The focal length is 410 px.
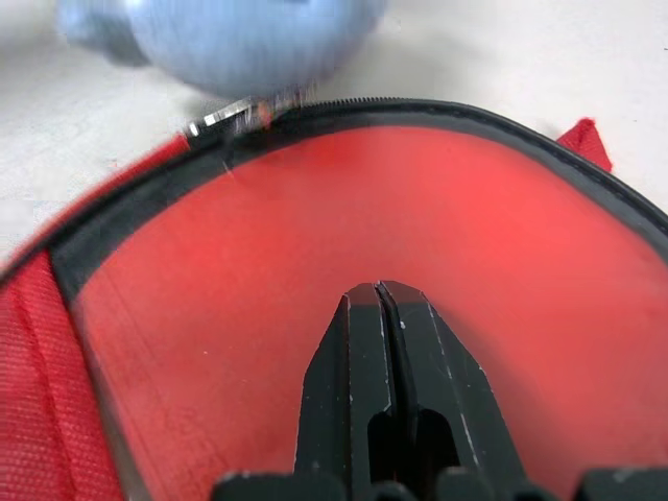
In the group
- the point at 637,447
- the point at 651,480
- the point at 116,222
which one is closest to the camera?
the point at 651,480

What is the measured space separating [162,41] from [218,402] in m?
0.09

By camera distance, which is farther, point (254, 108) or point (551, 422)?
point (254, 108)

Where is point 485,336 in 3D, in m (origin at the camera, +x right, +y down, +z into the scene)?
(0.038, 0.021, 0.101)

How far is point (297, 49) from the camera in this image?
108 mm

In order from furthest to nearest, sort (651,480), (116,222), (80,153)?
(80,153)
(116,222)
(651,480)

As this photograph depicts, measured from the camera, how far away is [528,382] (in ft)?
0.31

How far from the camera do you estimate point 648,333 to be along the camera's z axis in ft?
0.34

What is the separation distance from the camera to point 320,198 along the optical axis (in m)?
0.12

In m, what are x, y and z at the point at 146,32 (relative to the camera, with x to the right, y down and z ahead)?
(-0.048, -0.057, 0.107)

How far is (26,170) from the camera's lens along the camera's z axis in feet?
0.49

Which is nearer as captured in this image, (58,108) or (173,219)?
(173,219)

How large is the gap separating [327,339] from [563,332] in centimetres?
6.5

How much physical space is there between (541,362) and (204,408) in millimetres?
79

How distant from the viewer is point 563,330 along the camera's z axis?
0.10m

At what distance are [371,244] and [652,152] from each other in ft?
0.42

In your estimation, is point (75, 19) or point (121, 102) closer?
point (75, 19)

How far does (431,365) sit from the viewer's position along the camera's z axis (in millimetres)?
67

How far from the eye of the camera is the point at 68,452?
0.09m

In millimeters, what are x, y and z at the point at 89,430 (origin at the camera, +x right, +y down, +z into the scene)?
(-52, 39, 89)

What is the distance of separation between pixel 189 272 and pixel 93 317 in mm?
26

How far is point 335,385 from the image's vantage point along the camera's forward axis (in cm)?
6.6
